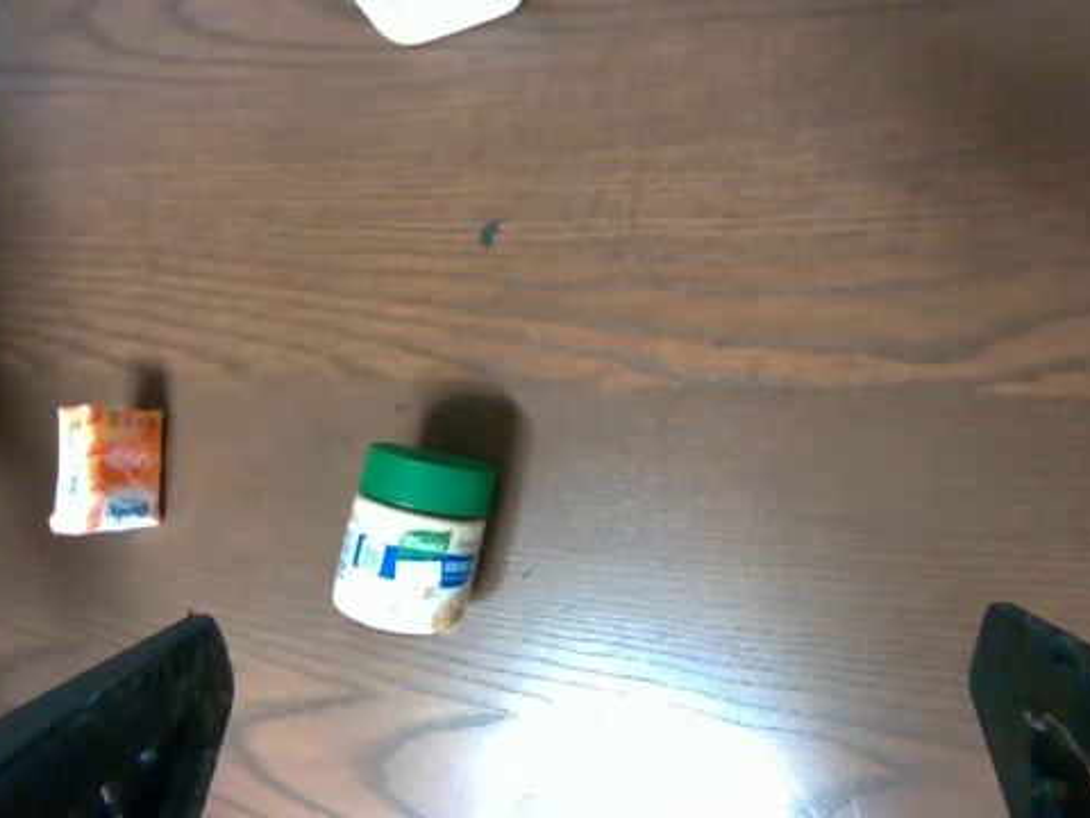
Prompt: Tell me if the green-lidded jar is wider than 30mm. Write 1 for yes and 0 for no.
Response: 1

